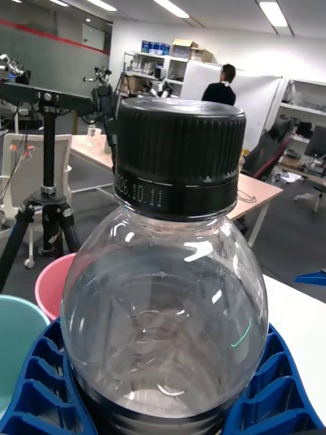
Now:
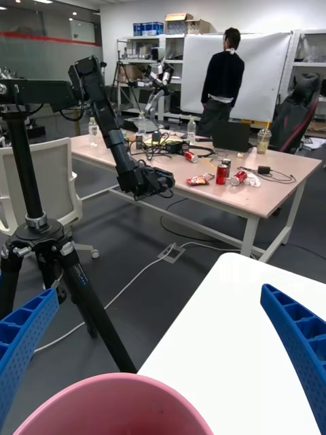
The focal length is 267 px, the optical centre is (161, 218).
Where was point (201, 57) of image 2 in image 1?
[199, 83]
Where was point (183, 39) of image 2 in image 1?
[185, 63]
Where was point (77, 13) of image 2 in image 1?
[91, 20]
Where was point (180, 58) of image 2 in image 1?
[181, 80]
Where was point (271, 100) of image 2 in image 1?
[256, 132]
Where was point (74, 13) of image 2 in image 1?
[87, 20]
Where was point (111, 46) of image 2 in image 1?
[118, 57]
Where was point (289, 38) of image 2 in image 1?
[279, 81]
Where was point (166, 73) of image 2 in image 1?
[165, 91]
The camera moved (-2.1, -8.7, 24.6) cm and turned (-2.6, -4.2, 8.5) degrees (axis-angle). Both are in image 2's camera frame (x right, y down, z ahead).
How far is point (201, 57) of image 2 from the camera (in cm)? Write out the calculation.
Match in image 1: (199, 83)
Lens distortion: small
Corrected for the turn = (199, 83) rotated by (2.6, 4.2, -8.5) degrees = (198, 60)
Disparity in x = 198 - 201 = -3 px, too small to triangulate
Estimated depth ~ 542.0 cm
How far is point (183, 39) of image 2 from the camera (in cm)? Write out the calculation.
Match in image 1: (185, 63)
Lens distortion: small
Corrected for the turn = (185, 63) rotated by (2.6, 4.2, -8.5) degrees = (181, 42)
Disparity in y = 42 - 39 = 3 px, too small to triangulate
Estimated depth ~ 600.3 cm
